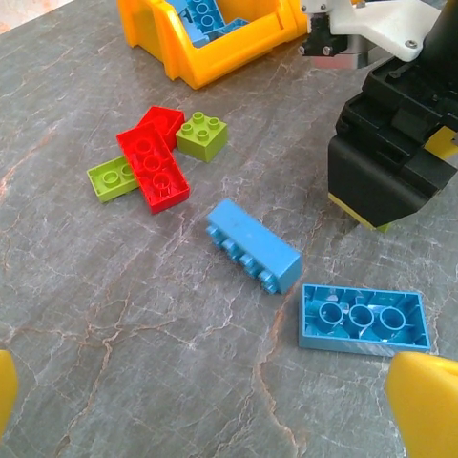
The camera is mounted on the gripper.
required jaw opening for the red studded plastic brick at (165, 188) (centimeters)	3
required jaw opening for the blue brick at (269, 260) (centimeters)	3
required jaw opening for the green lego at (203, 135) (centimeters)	4
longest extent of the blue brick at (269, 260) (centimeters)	7
